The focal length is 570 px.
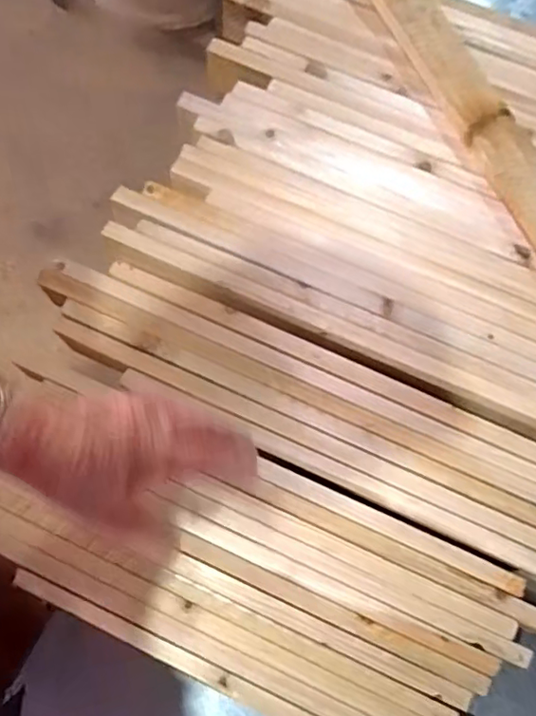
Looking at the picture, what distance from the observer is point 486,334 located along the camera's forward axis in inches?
22.27

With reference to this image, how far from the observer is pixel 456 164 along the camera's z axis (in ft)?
2.048

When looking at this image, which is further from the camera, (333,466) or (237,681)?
(333,466)

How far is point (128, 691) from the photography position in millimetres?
473

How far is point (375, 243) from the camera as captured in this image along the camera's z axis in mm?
585

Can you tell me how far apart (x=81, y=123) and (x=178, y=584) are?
1.842 metres

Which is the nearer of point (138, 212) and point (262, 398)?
point (262, 398)

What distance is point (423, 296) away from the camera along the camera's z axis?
1.874 feet

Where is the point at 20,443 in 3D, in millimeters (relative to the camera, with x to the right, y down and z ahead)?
(-158, 57, 351)

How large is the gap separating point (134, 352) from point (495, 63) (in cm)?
49.1

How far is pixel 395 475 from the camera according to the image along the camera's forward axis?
504 mm

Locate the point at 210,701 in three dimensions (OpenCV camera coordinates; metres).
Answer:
(-0.053, 0.315, 0.471)

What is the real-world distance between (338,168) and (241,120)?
0.361ft

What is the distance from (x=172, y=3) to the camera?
136.6cm

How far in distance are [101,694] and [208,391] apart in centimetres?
29.8

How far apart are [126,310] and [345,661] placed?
371 millimetres

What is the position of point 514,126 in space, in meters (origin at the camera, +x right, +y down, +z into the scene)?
(0.239, -0.215, 0.625)

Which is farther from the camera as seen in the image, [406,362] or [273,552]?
[406,362]

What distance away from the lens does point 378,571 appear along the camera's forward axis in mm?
476

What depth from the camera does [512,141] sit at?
2.016 feet

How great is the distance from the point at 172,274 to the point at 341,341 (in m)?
0.173
